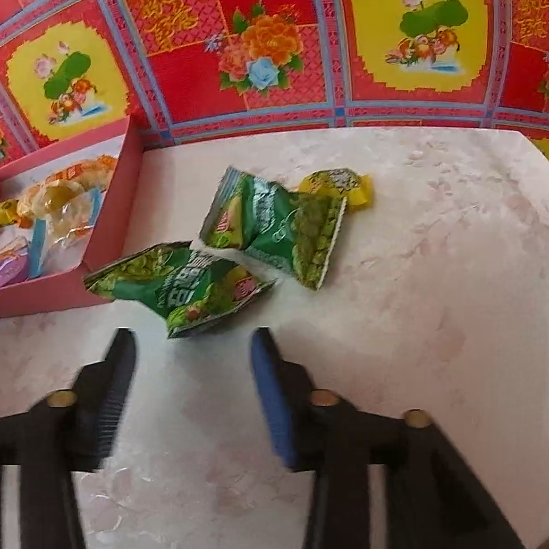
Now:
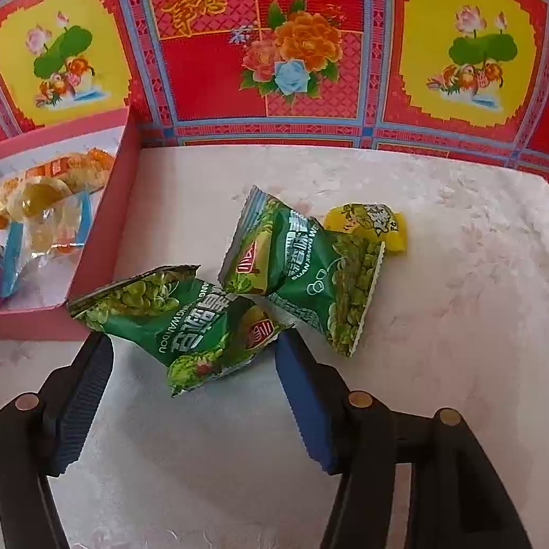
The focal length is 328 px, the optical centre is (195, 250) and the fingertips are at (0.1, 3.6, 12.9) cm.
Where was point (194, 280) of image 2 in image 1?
[186, 250]
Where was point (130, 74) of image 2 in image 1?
[127, 88]
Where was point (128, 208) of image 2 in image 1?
[134, 199]
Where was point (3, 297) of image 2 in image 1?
[32, 278]
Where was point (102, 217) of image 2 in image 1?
[108, 204]
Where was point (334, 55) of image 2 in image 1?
[296, 48]
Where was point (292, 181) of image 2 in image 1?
[272, 161]
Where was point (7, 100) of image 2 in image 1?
[24, 121]
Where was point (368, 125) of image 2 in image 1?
[339, 105]
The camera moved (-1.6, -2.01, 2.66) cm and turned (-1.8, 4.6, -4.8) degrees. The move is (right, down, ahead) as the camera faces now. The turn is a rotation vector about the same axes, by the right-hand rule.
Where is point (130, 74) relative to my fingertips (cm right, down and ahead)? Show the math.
Match in image 1: (127, 88)
Lens distortion: too large to triangulate
Estimated depth ≈ 18.1 cm
Right of the camera ≈ -4.1 cm
Down from the camera ≈ -11.0 cm
From the fingertips = (right, down, depth) - fingertips = (-4.1, -11.0, 18.1) - (0.1, 3.6, 12.9) = (-4.2, -14.6, 5.2) cm
If I closed now, would that point be between the fingertips? no
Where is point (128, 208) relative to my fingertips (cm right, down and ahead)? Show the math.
Match in image 1: (134, 199)
Lens distortion: small
Corrected for the turn = (134, 199) rotated by (1.8, -4.6, 4.8) degrees = (111, 181)
Disparity in y = 181 - 208 = -27 px
Pixels from centre = 181 - 250 = -69 px
Depth = (focal length × move down - pixels from centre × move ahead) / disparity = (328 × (-2.01) - (-69) × 2.66) / (-27) = (-659.28 - (-183.54)) / (-27) = -475.74 / (-27) = 17.6 cm
Right of the camera = (x - centre x) × depth / focal length = (128 - 195) × 17.6 / 328 = -3.6 cm
Down from the camera = (y - centre y) × depth / focal length = (208 - 250) × 17.6 / 328 = -2.3 cm
From the fingertips = (right, down, depth) - fingertips = (-3.6, -2.3, 17.6) - (0.1, 3.6, 12.9) = (-3.7, -5.9, 4.7) cm
If I closed now, would that point be between the fingertips? no
